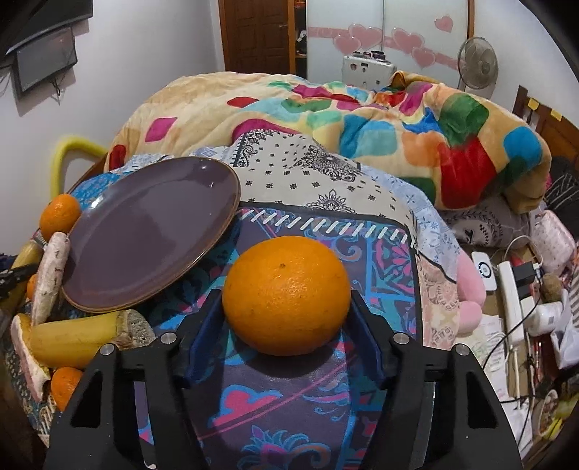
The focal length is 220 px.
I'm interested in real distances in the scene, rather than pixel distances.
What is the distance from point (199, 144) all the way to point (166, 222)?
291 millimetres

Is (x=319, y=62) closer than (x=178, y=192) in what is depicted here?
No

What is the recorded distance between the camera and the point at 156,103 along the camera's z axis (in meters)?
0.525

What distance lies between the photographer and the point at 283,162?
304mm

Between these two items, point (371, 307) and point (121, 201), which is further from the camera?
point (121, 201)

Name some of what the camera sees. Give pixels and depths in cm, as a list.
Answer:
- plate (145, 235): 16.8 cm

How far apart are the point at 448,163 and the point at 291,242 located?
0.416 m

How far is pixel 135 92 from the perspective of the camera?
1073 millimetres

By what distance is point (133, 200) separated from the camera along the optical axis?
0.203m

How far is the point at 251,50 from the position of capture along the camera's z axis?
178.2 cm

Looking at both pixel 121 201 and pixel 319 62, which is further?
pixel 319 62

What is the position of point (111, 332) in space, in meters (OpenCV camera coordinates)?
(-0.088, 0.047, 0.082)

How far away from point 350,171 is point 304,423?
0.232 meters

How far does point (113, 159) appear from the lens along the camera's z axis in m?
0.522

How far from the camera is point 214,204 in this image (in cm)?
17.8

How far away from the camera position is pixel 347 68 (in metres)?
1.138

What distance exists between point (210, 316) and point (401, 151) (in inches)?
16.37

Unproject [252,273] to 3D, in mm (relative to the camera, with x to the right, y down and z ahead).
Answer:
(-13, 15, 96)
